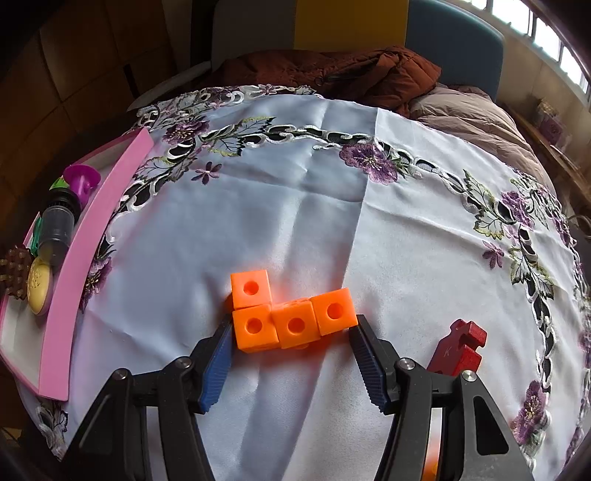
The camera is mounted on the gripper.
Which of pixel column 200, row 304 or pixel column 443, row 197 is the shorter distance from the camera? Tell me briefly. Answer: Pixel column 200, row 304, by the look of it.
Which of pixel column 174, row 391 or the worktop cloth @ column 332, row 192 is the shorter distance from the camera? Tell me briefly. Answer: Pixel column 174, row 391, by the look of it.
Which of pixel column 452, row 107 or pixel column 406, row 300 is the shorter distance from the camera? Tell me briefly. Answer: Pixel column 406, row 300, by the look of it.
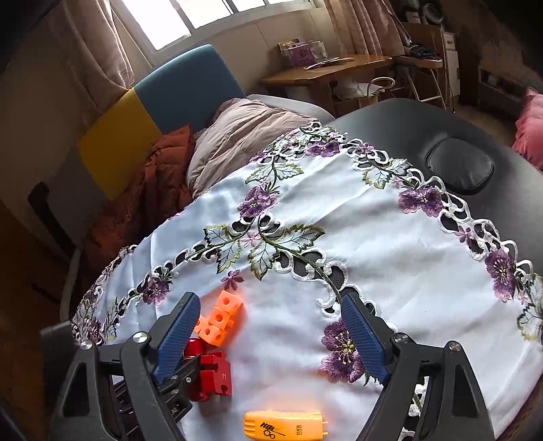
Which of pixel column 411, row 228 or the wooden desk @ column 326, row 68 is the shorter distance from the camera? Tell me briefly. Answer: Pixel column 411, row 228, by the look of it.
Which of the cubes @ column 221, row 319 or the red block @ column 216, row 375 is the shorter distance from the camera? Tell me briefly. Answer: The red block, by the look of it.
Which of pixel column 110, row 306 or pixel column 232, row 122 is the shorter distance from the camera? Tell me briefly. Answer: Pixel column 110, row 306, by the look of it.
